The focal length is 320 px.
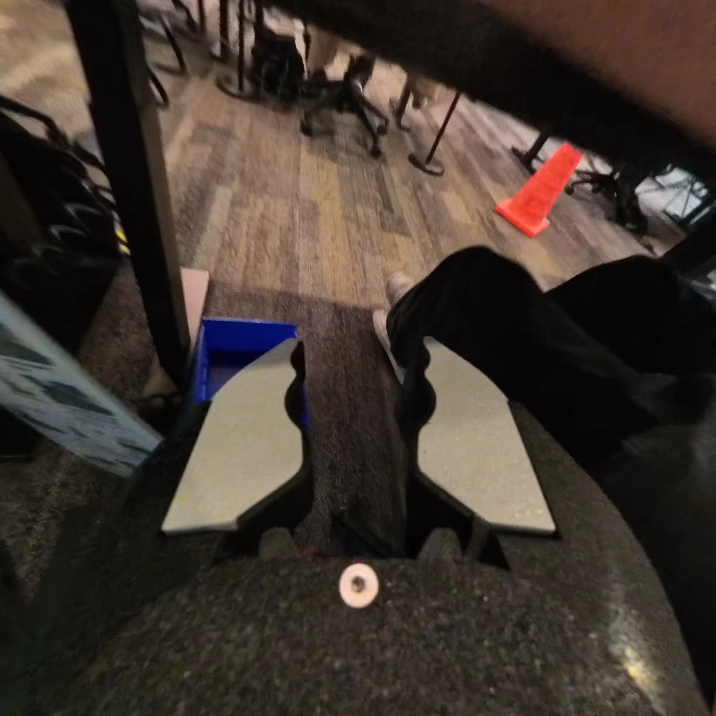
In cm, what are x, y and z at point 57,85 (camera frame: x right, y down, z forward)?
(-118.5, -107.7, 130.2)

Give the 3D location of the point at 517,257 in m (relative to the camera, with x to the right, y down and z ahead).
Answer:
(0.856, -0.540, 1.699)

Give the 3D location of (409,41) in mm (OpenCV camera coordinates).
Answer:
(24, -150, 154)

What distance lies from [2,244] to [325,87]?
81.15 inches

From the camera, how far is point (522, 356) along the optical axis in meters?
0.31

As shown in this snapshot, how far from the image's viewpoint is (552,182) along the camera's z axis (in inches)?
70.02

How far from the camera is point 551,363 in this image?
0.28 m

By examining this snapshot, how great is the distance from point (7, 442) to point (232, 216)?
892 millimetres

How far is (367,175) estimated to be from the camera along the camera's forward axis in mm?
1695

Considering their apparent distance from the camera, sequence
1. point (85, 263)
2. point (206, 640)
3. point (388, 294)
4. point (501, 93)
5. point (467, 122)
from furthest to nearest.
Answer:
point (467, 122), point (388, 294), point (85, 263), point (501, 93), point (206, 640)

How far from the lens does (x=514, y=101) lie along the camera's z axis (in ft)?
0.59

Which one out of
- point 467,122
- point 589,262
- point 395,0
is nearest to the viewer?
point 395,0

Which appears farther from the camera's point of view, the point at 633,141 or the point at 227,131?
the point at 227,131

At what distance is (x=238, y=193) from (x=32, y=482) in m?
1.09

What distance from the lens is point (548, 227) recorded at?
2.11 m

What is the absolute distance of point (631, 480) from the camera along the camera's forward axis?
0.652ft

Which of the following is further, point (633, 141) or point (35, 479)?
point (35, 479)

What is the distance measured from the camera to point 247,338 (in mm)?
779

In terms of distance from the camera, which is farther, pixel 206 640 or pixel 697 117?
pixel 697 117

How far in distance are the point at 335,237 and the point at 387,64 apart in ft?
10.36

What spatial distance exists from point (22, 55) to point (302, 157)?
115.0 centimetres

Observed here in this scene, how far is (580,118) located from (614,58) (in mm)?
58

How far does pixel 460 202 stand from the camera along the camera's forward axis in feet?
6.19
